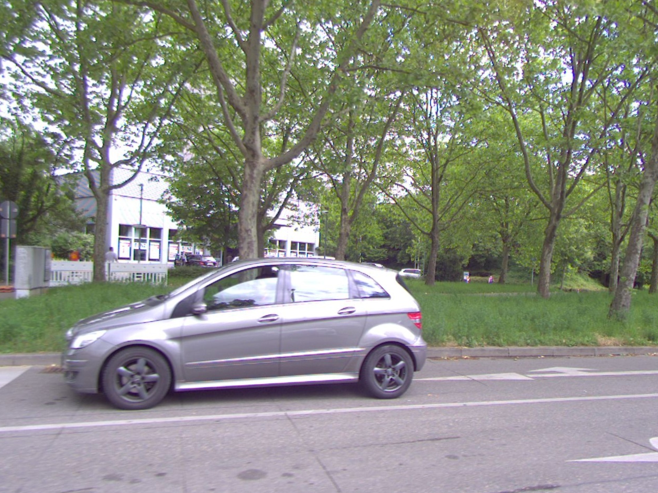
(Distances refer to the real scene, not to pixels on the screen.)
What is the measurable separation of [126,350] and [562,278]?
61.7 m

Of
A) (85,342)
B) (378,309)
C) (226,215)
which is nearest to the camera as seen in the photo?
(85,342)

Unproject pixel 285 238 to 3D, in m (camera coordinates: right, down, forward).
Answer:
(-4.71, -0.81, 56.91)

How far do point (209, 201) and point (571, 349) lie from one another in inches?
919

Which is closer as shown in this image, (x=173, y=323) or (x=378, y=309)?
(x=173, y=323)

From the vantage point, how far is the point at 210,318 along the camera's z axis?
5410mm

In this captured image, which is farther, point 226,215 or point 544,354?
point 226,215

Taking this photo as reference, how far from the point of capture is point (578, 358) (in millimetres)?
9007

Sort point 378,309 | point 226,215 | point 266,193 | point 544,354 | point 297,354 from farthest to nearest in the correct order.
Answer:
point 226,215 > point 266,193 > point 544,354 > point 378,309 > point 297,354

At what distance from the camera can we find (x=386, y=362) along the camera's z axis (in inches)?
235

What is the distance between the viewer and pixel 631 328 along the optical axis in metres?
11.0

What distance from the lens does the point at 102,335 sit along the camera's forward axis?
17.1ft

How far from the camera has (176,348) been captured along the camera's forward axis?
5.31 metres

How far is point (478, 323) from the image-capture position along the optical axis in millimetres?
9801

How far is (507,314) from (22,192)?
2168 centimetres

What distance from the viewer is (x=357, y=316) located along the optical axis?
582cm

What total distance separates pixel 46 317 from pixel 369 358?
6542 millimetres

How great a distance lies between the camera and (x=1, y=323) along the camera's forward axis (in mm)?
7809

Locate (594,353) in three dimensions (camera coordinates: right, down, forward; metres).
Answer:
(5.05, 1.96, 9.58)

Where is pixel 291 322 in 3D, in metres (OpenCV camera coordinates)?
(-0.41, 0.80, 5.67)

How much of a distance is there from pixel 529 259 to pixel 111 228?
4078cm

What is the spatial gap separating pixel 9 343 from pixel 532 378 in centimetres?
757
